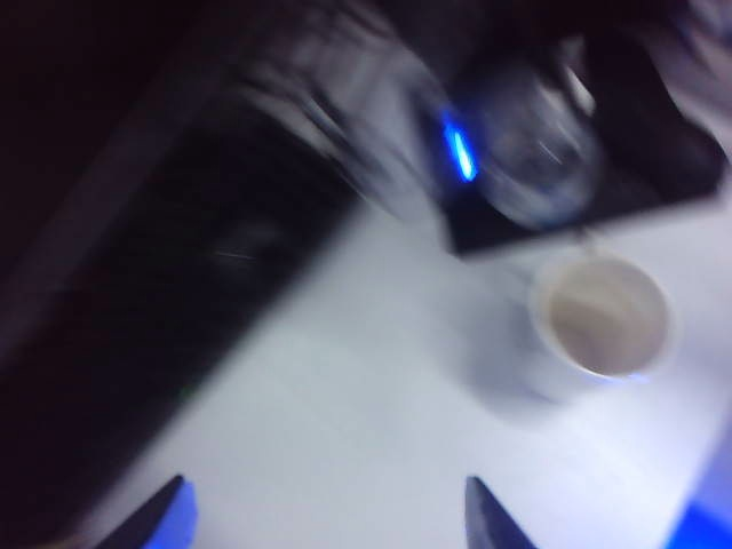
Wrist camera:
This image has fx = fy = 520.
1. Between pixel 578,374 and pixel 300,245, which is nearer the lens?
pixel 578,374
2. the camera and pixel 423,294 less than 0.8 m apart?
yes
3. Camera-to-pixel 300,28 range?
0.56 m
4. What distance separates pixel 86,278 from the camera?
0.43 m
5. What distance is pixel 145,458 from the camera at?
0.42 m
